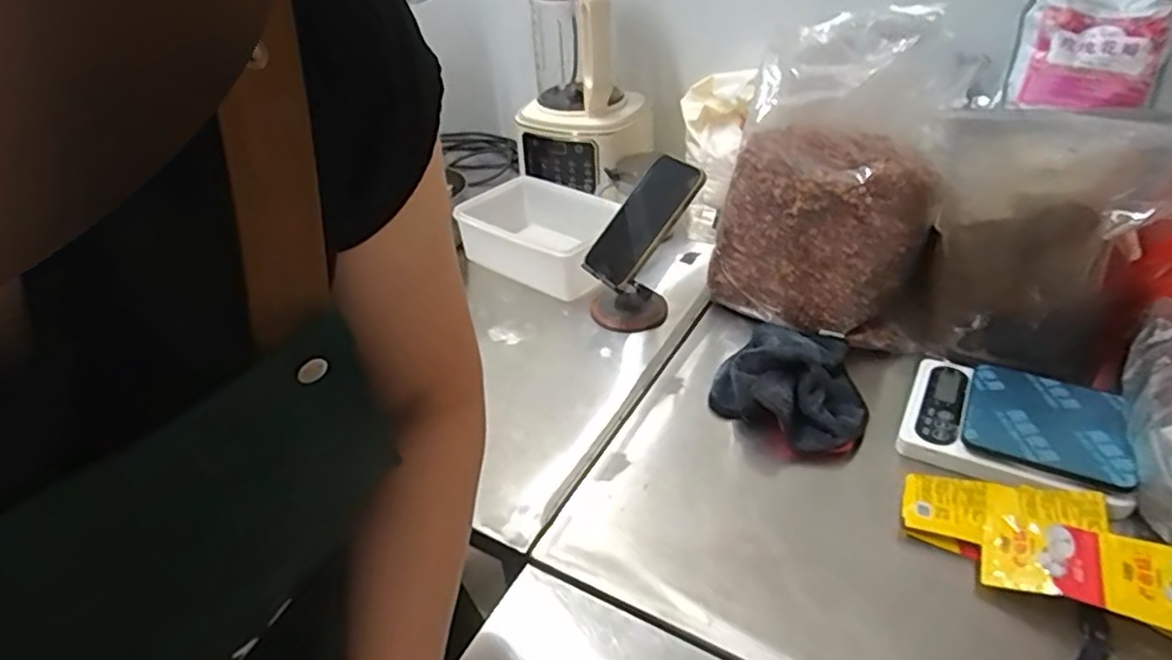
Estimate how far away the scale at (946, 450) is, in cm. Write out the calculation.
Edges: (897, 428), (1134, 502)
Physical size parallel to the image plane: about 22.3 cm
Size in the image = sqrt((1134 - 897)^2 + (502 - 428)^2) = 248 px
Focal length: about 650 px
Distance = focal length * physical size / size in the image = 650 * 22.3 / 248 = 58.4 cm
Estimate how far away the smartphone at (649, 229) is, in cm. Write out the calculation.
Edges: (686, 163), (600, 281)
Physical size parallel to the image plane: about 16.6 cm
Size in the image = sqrt((686 - 600)^2 + (281 - 163)^2) = 146 px
Distance = focal length * physical size / size in the image = 650 * 16.6 / 146 = 73.9 cm
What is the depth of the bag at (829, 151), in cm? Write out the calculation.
Edges: (896, 6), (799, 330)
Physical size parallel to the image plane: about 37.0 cm
Size in the image = sqrt((896 - 799)^2 + (330 - 6)^2) = 338 px
Distance = focal length * physical size / size in the image = 650 * 37.0 / 338 = 71.2 cm
